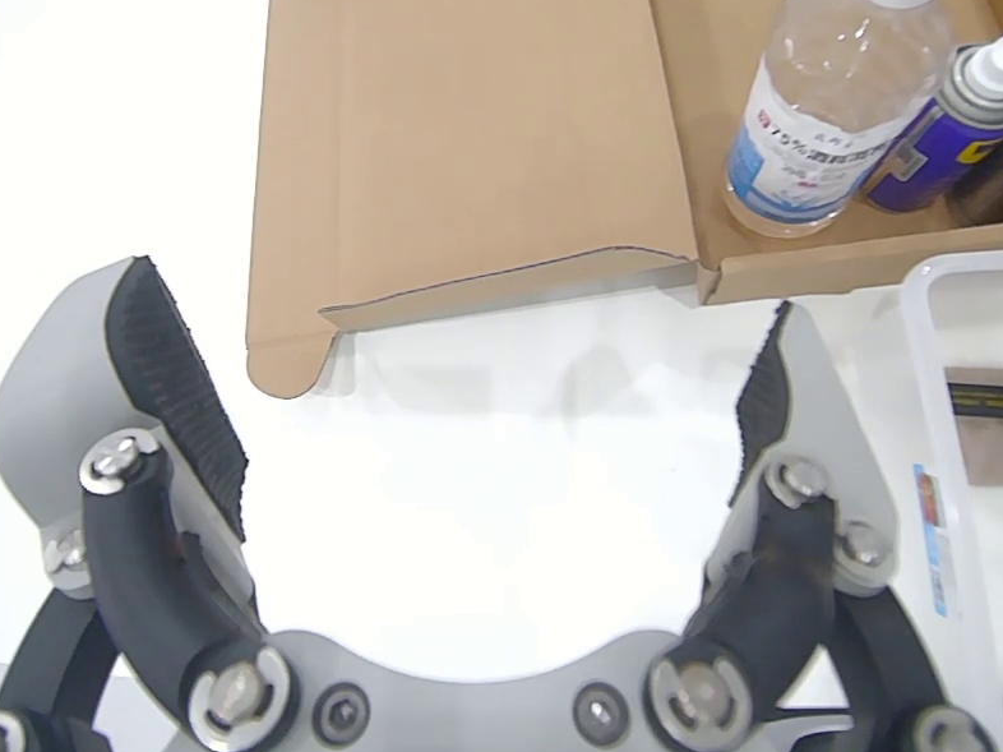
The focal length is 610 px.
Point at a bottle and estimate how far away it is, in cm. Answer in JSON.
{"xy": [861, 41], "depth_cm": 21.2}
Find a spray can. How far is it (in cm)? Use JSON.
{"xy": [987, 93], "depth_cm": 24.4}
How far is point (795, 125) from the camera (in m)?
0.248
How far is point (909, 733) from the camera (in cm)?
6.7
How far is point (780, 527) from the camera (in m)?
0.081
